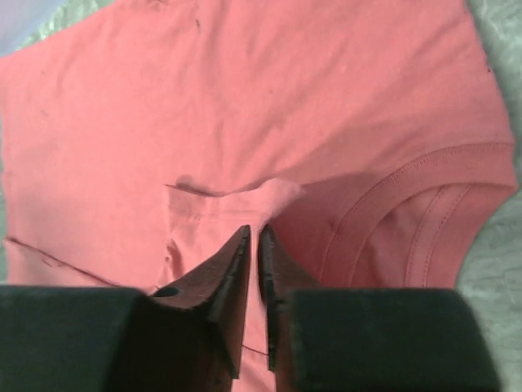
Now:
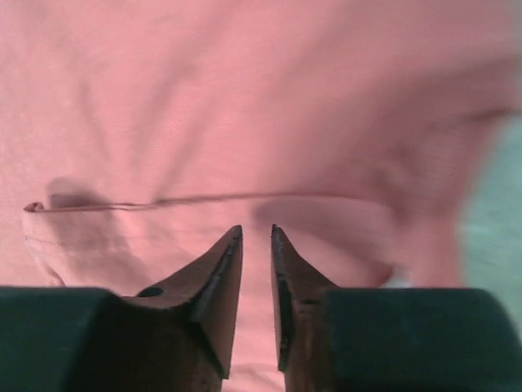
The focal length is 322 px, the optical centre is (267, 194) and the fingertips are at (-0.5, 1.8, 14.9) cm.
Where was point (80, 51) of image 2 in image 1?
[224, 105]
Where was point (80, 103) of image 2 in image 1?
[215, 133]
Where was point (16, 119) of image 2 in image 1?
[182, 137]
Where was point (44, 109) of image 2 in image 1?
[197, 134]
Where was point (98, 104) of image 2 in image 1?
[225, 135]
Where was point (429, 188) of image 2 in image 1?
[426, 233]
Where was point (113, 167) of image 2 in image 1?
[222, 175]
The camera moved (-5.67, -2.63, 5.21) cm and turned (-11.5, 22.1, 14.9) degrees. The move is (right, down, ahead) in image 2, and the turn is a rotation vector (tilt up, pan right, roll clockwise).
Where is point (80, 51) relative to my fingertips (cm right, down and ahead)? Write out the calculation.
In image 1: (224, 105)
Lens distortion: small
With the camera's turn undone = (224, 105) rotated by (11.5, -22.1, -14.9) degrees = (35, 45)
Shift in x = 35 - 80 = -45 px
Pixels from centre = 35 - 267 = -232 px
Depth = (focal length * move right - pixels from centre * move ahead) / shift = (322 * (-5.67) - (-232) * 5.21) / (-45) = (-1825.74 - (-1208.72)) / (-45) = -617.02 / (-45) = 13.7 cm
Right of the camera = (x - centre x) * depth / focal length = (80 - 267) * 13.7 / 322 = -8.0 cm
Down from the camera = (y - centre y) * depth / focal length = (51 - 194) * 13.7 / 322 = -6.1 cm
Offset = (right, down, depth) - fingertips = (-8.0, -6.1, 13.7) - (-0.5, 1.8, 14.9) = (-7.5, -7.9, -1.2) cm
Would the fingertips close on that exact spot? no
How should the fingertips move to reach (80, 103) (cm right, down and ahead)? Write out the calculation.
In image 1: (215, 133)
Lens distortion: small
With the camera's turn undone = (215, 133) rotated by (11.5, -22.1, -14.9) degrees = (36, 84)
Shift in x = 36 - 80 = -44 px
Pixels from centre = 36 - 267 = -231 px
Depth = (focal length * move right - pixels from centre * move ahead) / shift = (322 * (-5.67) - (-231) * 5.21) / (-44) = (-1825.74 - (-1203.51)) / (-44) = -622.23 / (-44) = 14.1 cm
Right of the camera = (x - centre x) * depth / focal length = (80 - 267) * 14.1 / 322 = -8.2 cm
Down from the camera = (y - centre y) * depth / focal length = (103 - 194) * 14.1 / 322 = -4.0 cm
Offset = (right, down, depth) - fingertips = (-8.2, -4.0, 14.1) - (-0.5, 1.8, 14.9) = (-7.7, -5.8, -0.8) cm
Would the fingertips close on that exact spot? no
